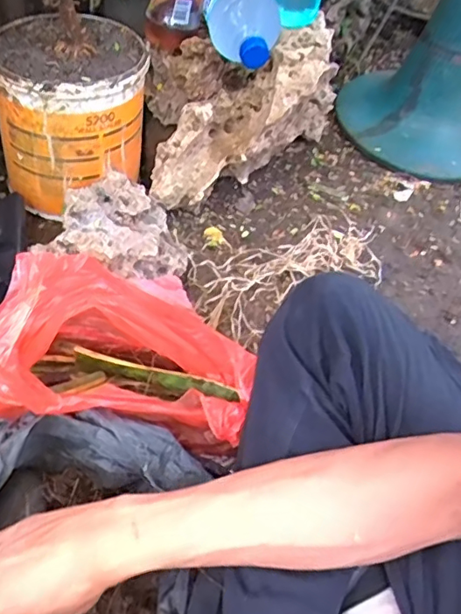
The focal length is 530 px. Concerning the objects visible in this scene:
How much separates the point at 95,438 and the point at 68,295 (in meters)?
0.13

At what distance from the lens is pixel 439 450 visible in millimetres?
397

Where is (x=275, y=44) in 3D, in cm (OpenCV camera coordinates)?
(5.5, -32.4, 62.8)

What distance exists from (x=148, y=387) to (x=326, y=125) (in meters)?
0.59

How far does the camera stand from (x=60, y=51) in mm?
549

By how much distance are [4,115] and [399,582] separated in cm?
57.2

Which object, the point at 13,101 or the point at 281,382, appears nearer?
the point at 281,382

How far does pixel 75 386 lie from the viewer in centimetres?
54.5

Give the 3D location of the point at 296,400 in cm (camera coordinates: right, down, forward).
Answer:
(5.2, 7.5, 45.5)

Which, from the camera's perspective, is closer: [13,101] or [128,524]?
[128,524]

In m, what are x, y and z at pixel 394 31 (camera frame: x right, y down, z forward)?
(0.402, -0.677, 1.272)

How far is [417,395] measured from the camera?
0.45 metres

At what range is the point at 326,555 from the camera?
39.5cm

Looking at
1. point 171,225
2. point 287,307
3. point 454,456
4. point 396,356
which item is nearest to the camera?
point 454,456

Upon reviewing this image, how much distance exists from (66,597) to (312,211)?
0.59 meters

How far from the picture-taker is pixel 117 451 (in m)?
0.47

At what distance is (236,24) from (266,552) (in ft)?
1.75

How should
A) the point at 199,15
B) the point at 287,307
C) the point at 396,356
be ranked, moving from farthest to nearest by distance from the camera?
1. the point at 199,15
2. the point at 287,307
3. the point at 396,356

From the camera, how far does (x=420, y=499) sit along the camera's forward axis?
38.9 cm

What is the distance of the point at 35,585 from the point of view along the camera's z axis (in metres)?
0.39

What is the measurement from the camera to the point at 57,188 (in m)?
0.60

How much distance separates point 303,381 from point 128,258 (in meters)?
0.23
